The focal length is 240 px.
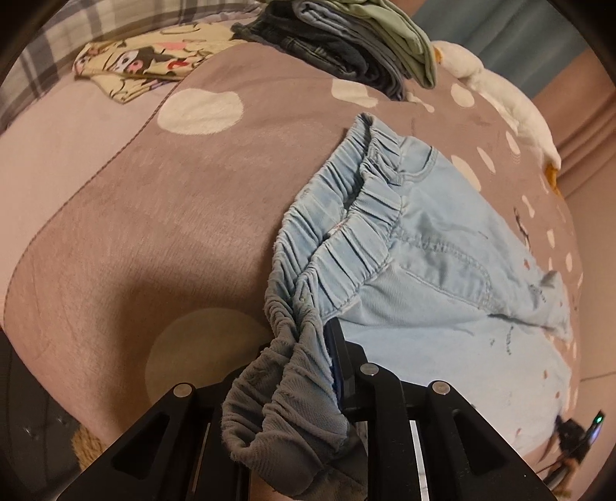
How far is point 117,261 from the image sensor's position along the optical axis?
0.301ft

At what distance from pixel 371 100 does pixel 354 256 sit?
246 mm

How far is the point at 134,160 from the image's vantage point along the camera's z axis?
0.367ft

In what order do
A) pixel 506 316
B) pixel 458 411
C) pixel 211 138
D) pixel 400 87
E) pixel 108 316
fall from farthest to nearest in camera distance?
pixel 400 87 > pixel 506 316 > pixel 211 138 > pixel 108 316 > pixel 458 411

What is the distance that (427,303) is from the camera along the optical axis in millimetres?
128

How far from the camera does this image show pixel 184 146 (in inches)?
5.05

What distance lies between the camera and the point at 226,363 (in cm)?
9.6

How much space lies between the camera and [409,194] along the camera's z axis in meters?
0.164

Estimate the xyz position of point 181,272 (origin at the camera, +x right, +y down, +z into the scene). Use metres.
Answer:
(-0.060, 0.004, 0.103)

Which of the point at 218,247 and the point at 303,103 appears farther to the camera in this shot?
the point at 303,103

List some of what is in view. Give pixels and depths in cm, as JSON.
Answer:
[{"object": "blanket", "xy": [154, 231], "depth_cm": 10.4}, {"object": "pants", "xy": [442, 278], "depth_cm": 13.5}]

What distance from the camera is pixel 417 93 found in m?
0.346

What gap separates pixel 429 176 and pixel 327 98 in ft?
0.435

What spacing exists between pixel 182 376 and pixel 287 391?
5.6 cm

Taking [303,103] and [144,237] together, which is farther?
[303,103]

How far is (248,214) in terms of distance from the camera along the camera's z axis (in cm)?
12.7

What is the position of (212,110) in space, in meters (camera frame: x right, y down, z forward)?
(-0.074, -0.121, 0.147)

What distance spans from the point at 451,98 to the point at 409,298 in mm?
532
